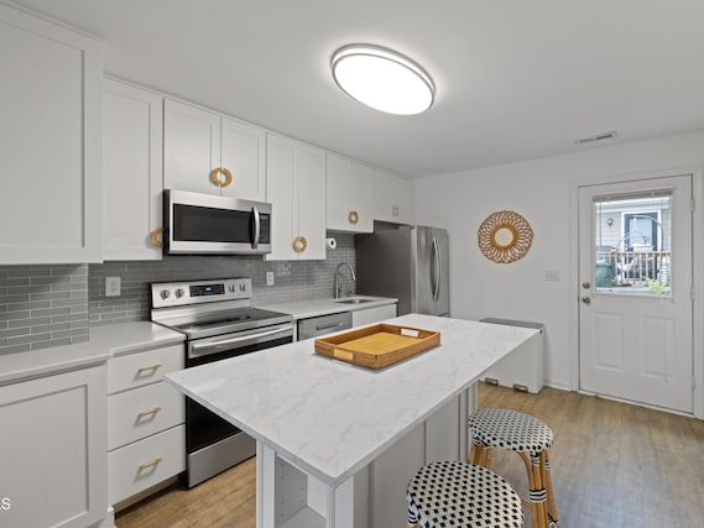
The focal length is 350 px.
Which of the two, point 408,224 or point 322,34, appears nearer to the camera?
point 322,34

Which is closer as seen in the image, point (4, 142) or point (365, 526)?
point (365, 526)

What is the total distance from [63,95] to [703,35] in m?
2.89

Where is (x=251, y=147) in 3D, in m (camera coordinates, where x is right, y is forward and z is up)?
(-0.74, 2.67, 0.87)

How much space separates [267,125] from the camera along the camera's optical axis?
2.71 metres

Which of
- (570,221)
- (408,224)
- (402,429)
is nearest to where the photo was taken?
(402,429)

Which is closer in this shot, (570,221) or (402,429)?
(402,429)

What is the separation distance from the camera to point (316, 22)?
1532mm

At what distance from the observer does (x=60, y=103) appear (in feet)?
5.29

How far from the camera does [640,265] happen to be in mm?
3012

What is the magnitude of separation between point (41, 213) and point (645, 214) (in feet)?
13.6

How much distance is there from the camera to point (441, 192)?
4.25 m

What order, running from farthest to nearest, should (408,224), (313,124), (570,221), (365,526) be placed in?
(408,224) > (570,221) > (313,124) > (365,526)

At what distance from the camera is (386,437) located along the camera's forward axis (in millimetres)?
796

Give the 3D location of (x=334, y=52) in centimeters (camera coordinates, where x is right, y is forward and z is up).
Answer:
(-8, 173, 103)

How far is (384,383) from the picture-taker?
1.11 m

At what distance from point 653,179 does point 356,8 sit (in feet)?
9.81

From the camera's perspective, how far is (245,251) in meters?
2.58

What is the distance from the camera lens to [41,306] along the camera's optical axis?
1767mm

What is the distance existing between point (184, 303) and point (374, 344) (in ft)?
5.19

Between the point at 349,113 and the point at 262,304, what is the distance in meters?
1.72

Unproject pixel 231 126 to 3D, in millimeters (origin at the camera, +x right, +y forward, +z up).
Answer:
(-842, 2535, 970)

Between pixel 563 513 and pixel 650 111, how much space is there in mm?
2608
